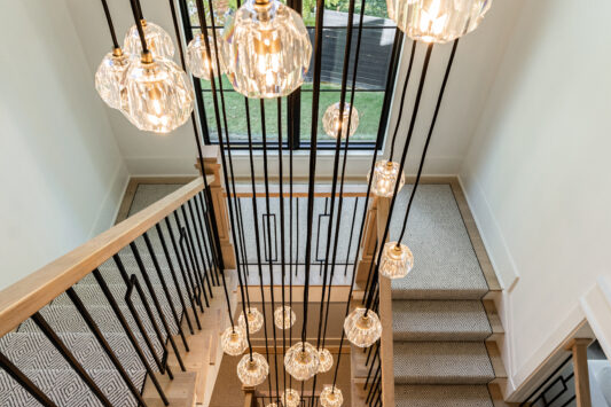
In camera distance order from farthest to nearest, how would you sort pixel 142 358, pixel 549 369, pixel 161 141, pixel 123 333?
pixel 161 141
pixel 549 369
pixel 123 333
pixel 142 358

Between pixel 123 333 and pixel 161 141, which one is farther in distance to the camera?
pixel 161 141

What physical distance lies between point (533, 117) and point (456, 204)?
1305 millimetres

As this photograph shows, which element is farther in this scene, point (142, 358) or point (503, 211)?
point (503, 211)

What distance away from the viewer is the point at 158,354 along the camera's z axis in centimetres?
219

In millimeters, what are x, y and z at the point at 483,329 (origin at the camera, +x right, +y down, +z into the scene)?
(1339, 957, 3490)

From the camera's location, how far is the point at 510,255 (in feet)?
11.3

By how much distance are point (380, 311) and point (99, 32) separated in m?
2.99

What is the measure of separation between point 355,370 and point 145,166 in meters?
2.81

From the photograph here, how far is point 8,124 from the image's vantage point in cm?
268

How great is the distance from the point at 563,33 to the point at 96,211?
370cm

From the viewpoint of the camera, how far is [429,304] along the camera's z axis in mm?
3664

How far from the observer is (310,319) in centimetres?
457

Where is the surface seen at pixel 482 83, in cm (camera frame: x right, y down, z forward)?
(147, -101, 394)

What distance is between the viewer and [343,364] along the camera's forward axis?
16.6 ft

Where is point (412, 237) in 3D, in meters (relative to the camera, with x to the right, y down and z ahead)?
(0.92, 0.30, 4.01)

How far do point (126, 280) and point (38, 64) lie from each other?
2.32 metres

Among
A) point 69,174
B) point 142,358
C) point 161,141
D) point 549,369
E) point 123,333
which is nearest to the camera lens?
point 142,358

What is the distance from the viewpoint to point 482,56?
378cm

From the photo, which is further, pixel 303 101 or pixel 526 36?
pixel 303 101

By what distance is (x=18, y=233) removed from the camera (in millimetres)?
2740

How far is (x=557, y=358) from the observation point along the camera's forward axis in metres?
2.74

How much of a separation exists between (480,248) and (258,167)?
2185 mm
